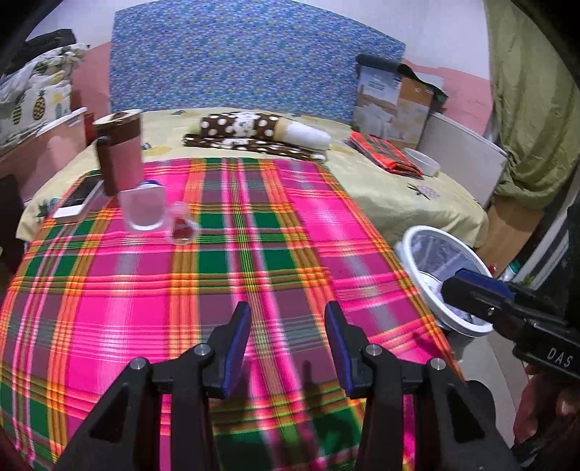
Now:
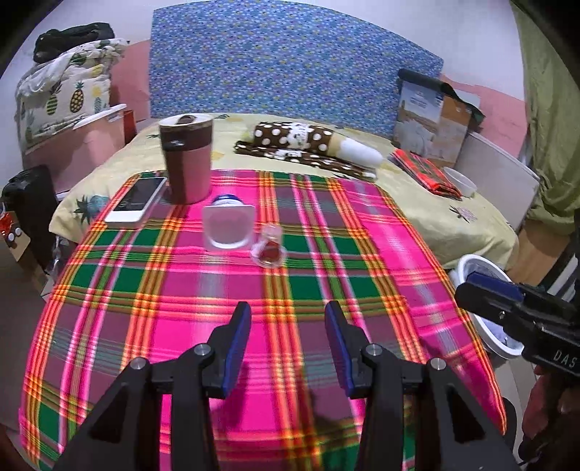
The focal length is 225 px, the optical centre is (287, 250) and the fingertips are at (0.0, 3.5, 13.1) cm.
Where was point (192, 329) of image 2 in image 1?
[107, 304]
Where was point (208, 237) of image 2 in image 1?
[128, 221]
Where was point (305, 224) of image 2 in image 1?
[226, 203]
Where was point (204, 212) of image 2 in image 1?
[124, 198]
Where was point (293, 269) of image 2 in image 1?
[204, 245]
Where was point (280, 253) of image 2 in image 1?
[193, 231]
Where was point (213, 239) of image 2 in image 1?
[133, 222]
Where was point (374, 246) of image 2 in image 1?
[298, 219]
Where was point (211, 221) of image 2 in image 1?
[131, 206]
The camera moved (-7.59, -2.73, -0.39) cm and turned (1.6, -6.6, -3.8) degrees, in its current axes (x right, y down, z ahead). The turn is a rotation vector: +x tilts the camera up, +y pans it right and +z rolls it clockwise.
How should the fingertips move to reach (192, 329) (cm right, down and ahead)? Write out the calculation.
In image 1: (107, 304)
Lens distortion: too large to triangulate
Depth by eye ~ 19.1 cm
Right of the camera ~ -9.0 cm
Down from the camera ~ 7.6 cm
From the fingertips = (right, down, depth) - fingertips = (-9.0, 7.6, 19.1) - (0.0, 3.5, 13.1) = (-9.0, 4.1, 6.0) cm
Would closing now pinch that exact spot? no
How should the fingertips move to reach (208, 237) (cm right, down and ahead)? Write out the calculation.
In image 1: (128, 221)
Lens distortion: too large to triangulate
Depth by eye ~ 25.5 cm
Right of the camera ~ -9.4 cm
Down from the camera ~ -1.5 cm
From the fingertips = (right, down, depth) - fingertips = (-9.4, -1.5, 25.5) - (0.0, 3.5, 13.1) = (-9.4, -5.0, 12.4) cm
Would closing now pinch that exact spot? no
